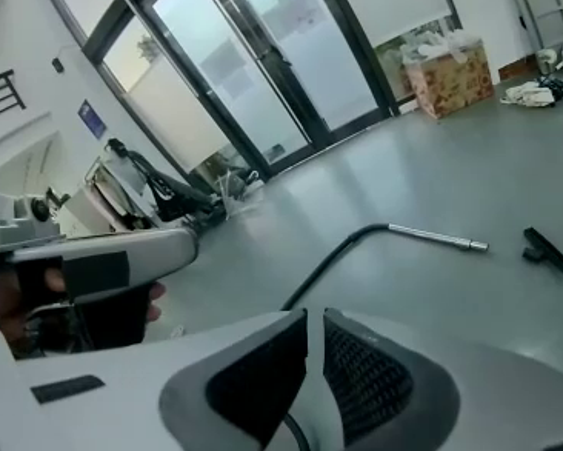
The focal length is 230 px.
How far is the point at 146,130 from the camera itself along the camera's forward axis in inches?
97.06

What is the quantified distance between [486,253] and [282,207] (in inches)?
60.33

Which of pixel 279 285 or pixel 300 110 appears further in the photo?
pixel 300 110

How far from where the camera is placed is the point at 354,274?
1.074m

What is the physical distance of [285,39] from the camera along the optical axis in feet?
5.434

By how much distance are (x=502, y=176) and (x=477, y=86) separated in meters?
1.029

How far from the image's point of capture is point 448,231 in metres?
0.879

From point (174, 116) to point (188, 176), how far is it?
2.517 ft

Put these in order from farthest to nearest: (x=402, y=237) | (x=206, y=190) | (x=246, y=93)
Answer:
(x=206, y=190) → (x=246, y=93) → (x=402, y=237)

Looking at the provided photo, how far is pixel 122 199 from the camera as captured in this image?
7.612 ft

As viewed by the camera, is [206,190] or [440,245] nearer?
[440,245]

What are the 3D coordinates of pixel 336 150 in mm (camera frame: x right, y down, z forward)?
(526, -738, 2150)

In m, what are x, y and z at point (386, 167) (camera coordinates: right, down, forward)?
(0.731, -0.403, 1.475)

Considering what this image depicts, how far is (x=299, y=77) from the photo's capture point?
1.870 m

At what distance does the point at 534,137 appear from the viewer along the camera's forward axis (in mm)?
781

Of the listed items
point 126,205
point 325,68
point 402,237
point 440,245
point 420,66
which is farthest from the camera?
point 126,205

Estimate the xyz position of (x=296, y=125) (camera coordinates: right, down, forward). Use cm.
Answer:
(12.7, -99.3, 218.1)

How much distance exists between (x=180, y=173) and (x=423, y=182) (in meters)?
2.663

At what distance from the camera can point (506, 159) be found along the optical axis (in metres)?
0.854

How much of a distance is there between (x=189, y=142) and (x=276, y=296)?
2.069 meters

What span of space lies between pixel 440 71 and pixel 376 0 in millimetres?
841

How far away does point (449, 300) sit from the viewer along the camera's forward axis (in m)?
0.707

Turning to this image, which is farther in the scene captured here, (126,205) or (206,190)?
(206,190)
